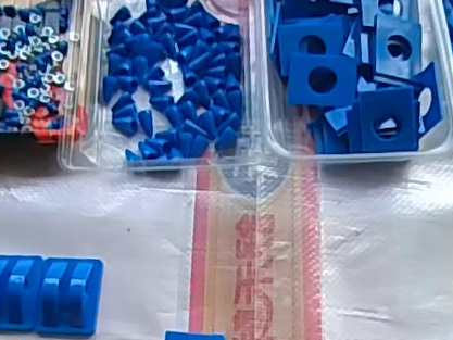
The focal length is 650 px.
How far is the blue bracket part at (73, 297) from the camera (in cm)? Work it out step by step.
Edges: (69, 258), (69, 336)
True size ≈ 4.4 cm
Size in the image = 336 - 258 = 78 px
Depth = focal length × true size / size in the image = 650 × 4.4 / 78 = 36.7 cm
